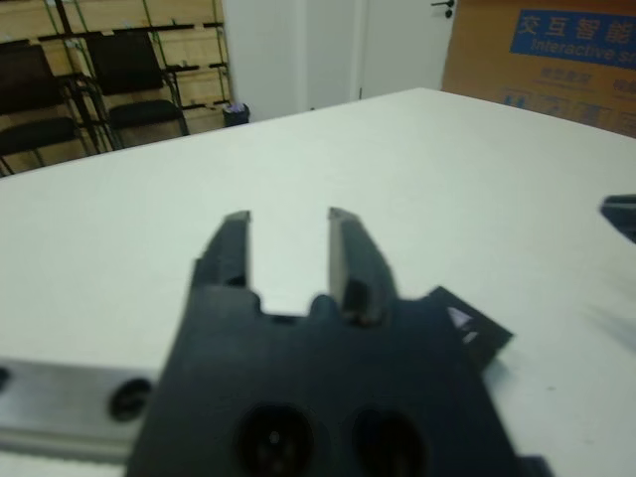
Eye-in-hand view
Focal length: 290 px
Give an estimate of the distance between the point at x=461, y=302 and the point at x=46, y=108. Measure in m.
2.769 metres

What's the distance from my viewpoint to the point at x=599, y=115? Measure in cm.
68.5 centimetres

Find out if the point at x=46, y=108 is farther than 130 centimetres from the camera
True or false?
true

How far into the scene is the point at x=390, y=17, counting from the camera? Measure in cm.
205.3 centimetres

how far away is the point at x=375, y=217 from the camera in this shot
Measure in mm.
338 millimetres

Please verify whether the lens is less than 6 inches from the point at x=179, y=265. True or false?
false

